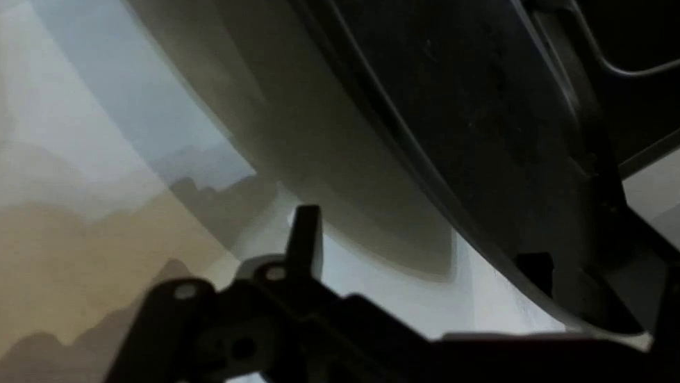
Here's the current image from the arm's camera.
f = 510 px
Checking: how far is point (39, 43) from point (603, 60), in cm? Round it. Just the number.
43
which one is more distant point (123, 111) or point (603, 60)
point (603, 60)
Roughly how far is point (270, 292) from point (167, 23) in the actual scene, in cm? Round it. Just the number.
17
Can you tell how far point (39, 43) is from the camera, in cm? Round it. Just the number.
17
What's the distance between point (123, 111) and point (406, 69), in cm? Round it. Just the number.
14
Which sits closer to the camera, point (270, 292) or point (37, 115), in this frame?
point (270, 292)
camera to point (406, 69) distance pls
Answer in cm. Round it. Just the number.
26
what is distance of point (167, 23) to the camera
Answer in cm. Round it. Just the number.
23
